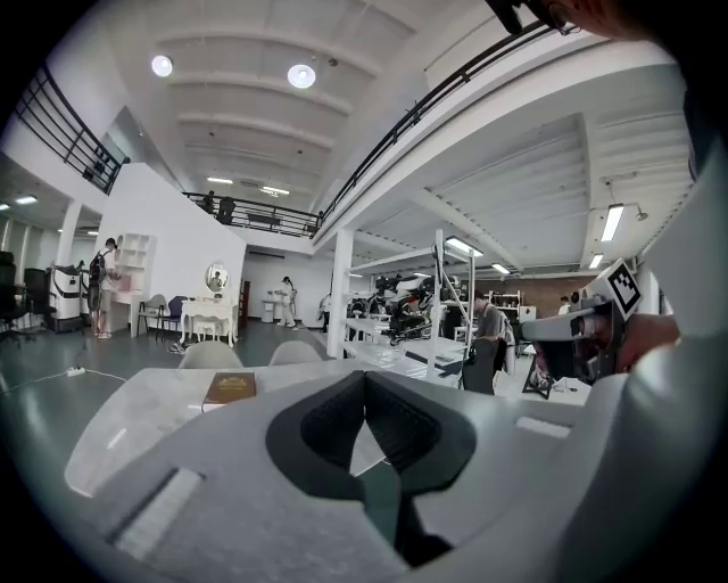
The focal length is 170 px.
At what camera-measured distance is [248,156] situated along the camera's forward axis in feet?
16.223

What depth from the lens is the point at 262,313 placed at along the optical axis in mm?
5354

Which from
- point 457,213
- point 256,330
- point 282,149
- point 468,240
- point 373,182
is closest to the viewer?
point 373,182

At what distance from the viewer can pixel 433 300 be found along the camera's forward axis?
53.16 inches

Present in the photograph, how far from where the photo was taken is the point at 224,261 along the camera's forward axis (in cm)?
304.7

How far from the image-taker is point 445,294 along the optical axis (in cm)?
130.6

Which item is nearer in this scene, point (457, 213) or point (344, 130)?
point (457, 213)

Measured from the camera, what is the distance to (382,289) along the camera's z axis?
1.985 m

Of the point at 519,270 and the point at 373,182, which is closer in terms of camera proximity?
the point at 373,182

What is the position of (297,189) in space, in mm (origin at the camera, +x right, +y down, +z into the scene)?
(-3062, -4572, 7154)

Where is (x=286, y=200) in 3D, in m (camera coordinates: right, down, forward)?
(-3.545, -3.979, 7.084)

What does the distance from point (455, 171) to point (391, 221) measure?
5.856 ft

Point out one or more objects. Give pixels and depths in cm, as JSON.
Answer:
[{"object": "book", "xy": [231, 387], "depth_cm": 45.5}]

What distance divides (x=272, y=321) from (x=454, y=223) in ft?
19.684

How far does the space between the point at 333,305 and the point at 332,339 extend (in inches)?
25.36

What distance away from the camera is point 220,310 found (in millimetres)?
2692

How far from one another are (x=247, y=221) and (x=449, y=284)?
612.3 cm

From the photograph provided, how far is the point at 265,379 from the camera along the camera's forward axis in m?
0.649
